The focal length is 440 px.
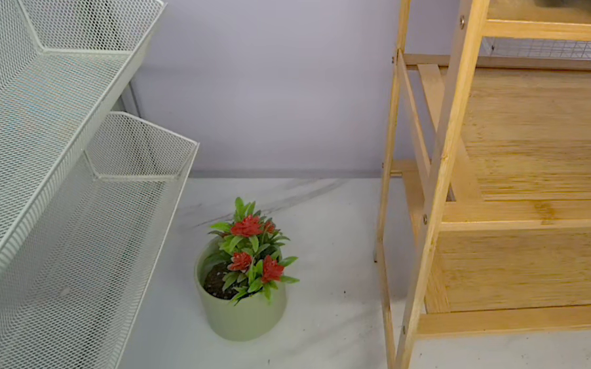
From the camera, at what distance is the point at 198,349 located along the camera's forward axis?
60.2 centimetres

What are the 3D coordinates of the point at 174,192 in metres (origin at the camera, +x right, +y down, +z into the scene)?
(-0.131, 0.007, 0.555)

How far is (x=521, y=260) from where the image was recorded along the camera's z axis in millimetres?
441

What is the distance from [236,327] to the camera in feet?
1.88

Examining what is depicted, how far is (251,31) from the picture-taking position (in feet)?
2.18

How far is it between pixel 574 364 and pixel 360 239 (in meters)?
0.34

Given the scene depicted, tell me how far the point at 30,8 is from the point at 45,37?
2.9 cm

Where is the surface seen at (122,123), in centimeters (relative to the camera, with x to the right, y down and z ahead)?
(-19.3, -6.9, 56.9)

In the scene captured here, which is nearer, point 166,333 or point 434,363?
point 434,363

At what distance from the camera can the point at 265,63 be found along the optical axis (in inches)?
27.51

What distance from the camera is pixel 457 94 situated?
223 mm

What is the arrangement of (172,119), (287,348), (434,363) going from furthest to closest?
(172,119), (287,348), (434,363)

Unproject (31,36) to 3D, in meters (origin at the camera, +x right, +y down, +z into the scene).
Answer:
(-0.249, -0.139, 0.492)

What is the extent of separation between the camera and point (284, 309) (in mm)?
609

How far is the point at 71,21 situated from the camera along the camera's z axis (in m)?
0.48

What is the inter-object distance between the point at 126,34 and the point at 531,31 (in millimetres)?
404

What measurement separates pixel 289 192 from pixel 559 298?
18.49 inches

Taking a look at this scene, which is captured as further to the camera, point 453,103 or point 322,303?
point 322,303

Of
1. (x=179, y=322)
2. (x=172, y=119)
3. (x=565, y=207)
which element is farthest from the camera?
(x=172, y=119)

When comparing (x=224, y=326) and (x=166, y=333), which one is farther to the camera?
(x=166, y=333)

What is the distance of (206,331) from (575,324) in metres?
0.44

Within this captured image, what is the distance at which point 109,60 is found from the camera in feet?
1.63

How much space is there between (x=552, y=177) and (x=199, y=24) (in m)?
0.53
